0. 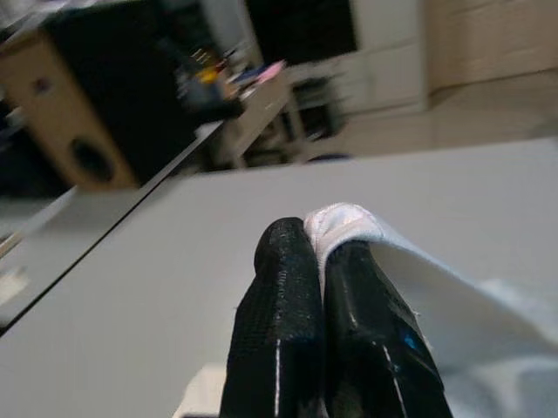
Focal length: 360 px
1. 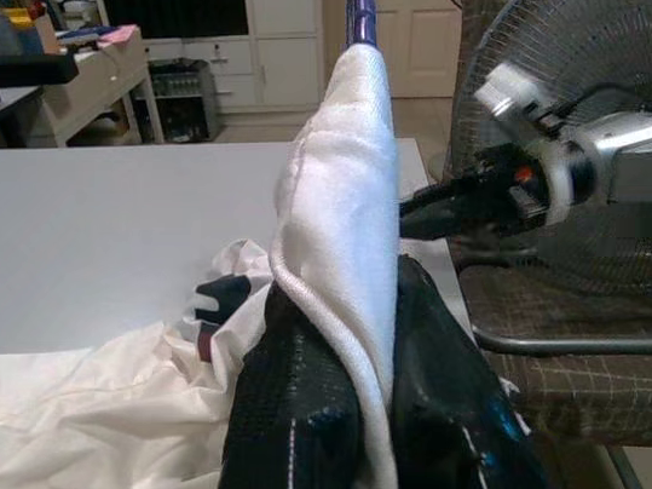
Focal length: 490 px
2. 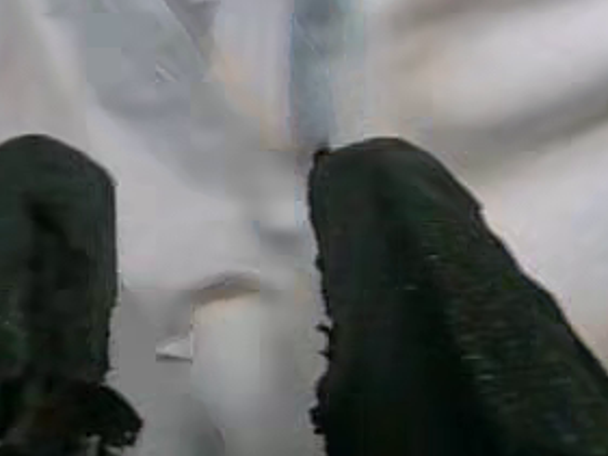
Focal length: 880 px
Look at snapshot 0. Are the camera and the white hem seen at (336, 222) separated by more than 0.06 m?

yes

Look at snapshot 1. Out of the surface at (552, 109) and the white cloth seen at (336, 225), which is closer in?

white cloth seen at (336, 225)

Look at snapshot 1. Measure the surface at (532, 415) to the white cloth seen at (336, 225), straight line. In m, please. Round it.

0.78

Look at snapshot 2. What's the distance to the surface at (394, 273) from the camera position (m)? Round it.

0.08

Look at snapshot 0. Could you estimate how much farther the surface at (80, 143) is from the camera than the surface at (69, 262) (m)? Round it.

0.16

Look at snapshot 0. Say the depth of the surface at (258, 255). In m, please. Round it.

0.08

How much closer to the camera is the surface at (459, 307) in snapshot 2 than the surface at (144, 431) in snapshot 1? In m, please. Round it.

0.21

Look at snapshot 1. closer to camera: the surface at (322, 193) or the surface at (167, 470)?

surface at (322, 193)

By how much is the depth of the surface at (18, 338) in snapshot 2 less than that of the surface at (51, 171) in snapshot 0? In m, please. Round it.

0.84

